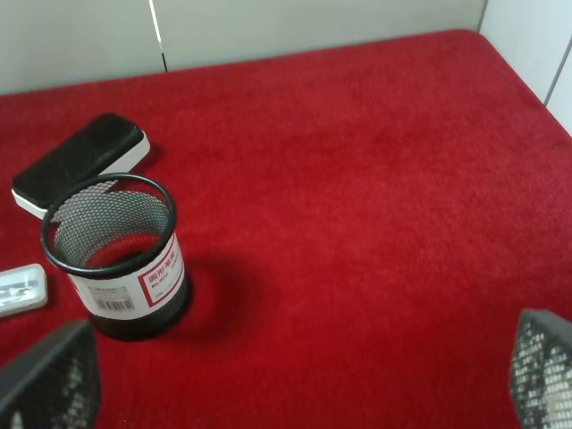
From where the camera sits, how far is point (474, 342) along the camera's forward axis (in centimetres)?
39.7

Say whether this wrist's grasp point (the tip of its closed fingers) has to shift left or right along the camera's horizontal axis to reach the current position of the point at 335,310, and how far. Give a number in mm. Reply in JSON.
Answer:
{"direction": "right", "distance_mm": 35}

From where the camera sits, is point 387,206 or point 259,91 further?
point 259,91

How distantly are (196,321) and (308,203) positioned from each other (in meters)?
0.15

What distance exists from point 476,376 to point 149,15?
0.50 m

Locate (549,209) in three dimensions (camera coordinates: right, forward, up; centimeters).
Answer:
(23.4, 48.1, 0.7)

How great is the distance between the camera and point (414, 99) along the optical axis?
59.2 centimetres

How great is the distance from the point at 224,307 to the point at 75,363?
1.052 ft

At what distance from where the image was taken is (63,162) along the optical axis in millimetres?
497

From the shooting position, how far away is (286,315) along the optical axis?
418 millimetres

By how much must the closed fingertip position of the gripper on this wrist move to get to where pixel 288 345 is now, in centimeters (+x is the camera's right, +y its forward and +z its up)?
(-0.2, 28.1, -6.4)

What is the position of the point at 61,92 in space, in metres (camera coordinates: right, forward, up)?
(-0.256, 0.624, 0.144)

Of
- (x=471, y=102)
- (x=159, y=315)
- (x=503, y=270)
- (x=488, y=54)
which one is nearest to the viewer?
(x=159, y=315)

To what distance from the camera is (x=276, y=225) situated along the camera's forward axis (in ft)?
1.57

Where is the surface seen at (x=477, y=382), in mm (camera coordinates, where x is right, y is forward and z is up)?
(134, 377, -114)

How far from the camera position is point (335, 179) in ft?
1.69

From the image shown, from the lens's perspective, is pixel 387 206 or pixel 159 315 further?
pixel 387 206

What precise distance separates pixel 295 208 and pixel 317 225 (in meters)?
0.03

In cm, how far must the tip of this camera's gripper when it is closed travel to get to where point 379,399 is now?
27.5

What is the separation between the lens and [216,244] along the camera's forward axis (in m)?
0.47

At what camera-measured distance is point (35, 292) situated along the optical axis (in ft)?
1.40

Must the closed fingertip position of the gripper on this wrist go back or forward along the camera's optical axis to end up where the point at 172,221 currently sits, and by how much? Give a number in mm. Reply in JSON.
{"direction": "forward", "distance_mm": 246}

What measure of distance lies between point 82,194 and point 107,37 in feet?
0.98

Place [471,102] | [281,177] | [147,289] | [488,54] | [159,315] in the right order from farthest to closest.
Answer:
[488,54] > [471,102] > [281,177] > [159,315] > [147,289]

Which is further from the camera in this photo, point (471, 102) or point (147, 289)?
point (471, 102)

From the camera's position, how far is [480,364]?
38.6 cm

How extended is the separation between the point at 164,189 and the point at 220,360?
13.1 centimetres
